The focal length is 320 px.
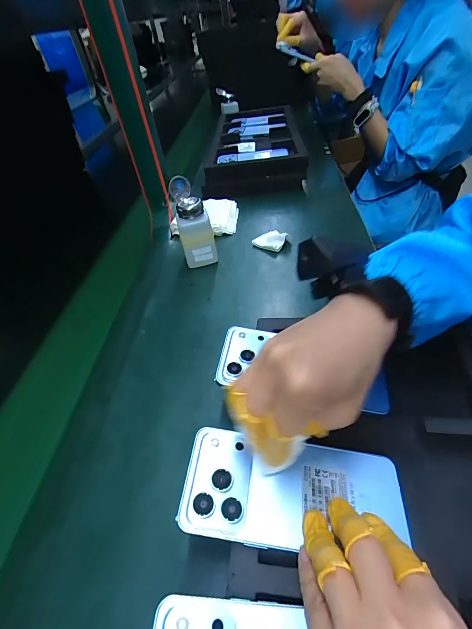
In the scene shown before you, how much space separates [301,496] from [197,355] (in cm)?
20.4

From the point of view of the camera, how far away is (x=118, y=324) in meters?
0.494

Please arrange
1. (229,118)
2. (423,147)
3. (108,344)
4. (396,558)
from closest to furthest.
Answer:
1. (396,558)
2. (108,344)
3. (423,147)
4. (229,118)

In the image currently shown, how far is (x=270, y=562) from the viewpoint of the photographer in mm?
220

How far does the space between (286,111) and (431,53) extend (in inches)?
16.57

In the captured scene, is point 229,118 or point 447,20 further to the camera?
point 229,118

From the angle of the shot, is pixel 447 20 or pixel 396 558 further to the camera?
pixel 447 20

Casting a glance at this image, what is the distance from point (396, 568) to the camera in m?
0.175

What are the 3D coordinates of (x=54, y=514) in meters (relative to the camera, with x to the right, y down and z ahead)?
(-0.161, 0.178, 0.289)

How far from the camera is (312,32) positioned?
0.762 metres

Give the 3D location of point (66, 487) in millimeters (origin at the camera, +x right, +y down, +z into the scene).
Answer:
(-160, 164, 307)

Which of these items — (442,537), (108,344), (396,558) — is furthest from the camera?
(108,344)

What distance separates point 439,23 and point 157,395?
0.800 meters

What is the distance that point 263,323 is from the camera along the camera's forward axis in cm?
38.4

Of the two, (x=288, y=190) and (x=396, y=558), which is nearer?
(x=396, y=558)

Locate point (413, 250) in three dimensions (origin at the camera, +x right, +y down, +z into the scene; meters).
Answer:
(0.145, -0.053, 0.265)

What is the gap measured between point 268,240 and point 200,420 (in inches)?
12.95

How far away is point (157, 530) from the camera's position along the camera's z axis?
266 mm

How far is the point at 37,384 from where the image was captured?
0.457m

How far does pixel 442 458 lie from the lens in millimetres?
262

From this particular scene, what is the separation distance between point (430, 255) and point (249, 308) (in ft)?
0.777

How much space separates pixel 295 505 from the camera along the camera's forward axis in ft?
0.782

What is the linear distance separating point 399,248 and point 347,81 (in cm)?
64.2
